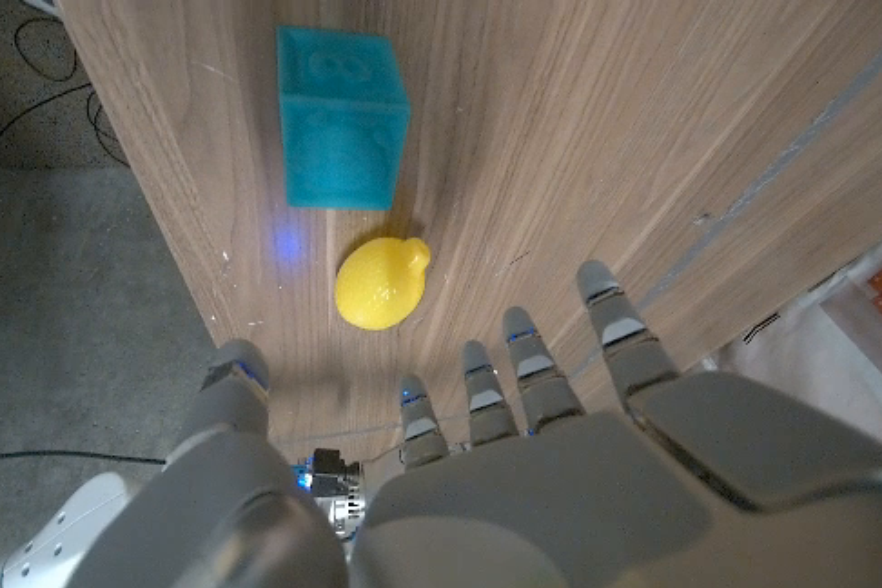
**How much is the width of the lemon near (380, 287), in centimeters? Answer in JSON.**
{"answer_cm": 6.5}

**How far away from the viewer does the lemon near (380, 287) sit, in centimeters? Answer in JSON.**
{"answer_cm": 28.9}

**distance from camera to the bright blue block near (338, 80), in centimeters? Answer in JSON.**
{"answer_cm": 17.5}

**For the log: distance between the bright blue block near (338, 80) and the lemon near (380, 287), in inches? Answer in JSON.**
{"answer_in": 5.2}

